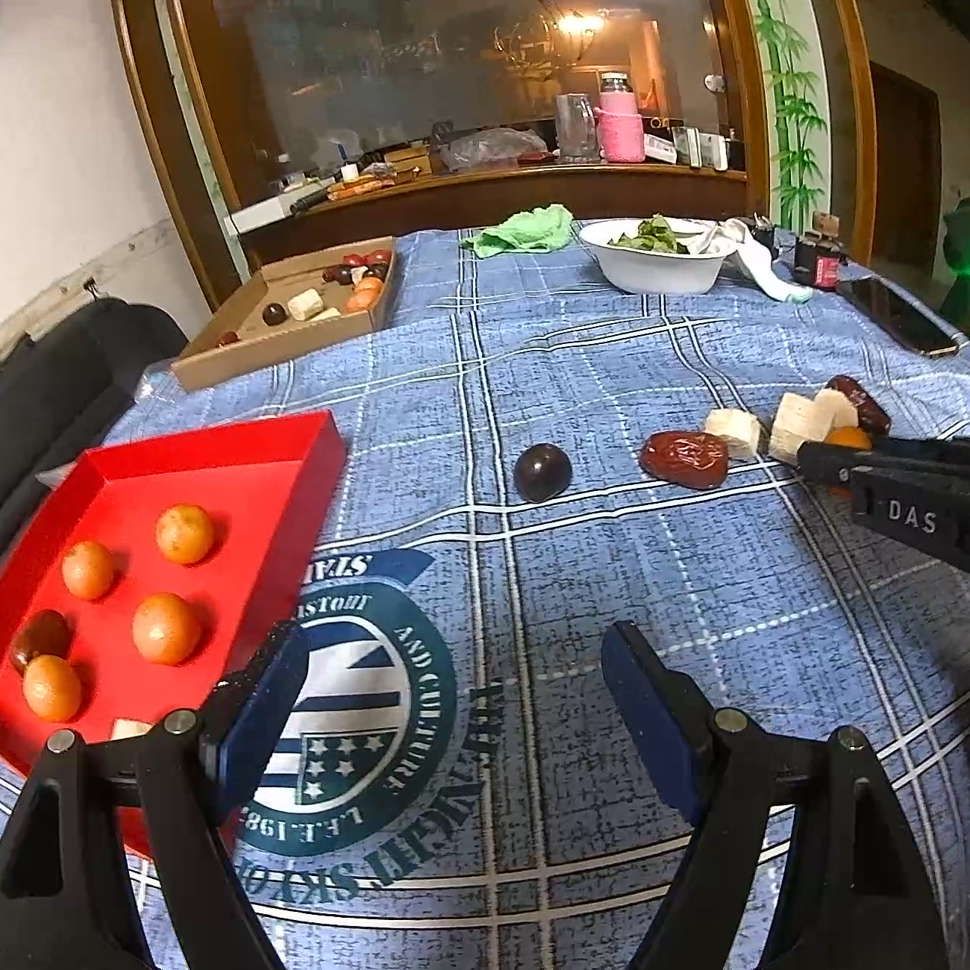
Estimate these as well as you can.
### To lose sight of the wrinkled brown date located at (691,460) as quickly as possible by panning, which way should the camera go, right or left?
Left

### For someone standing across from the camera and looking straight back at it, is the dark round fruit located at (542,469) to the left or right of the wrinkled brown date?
Right

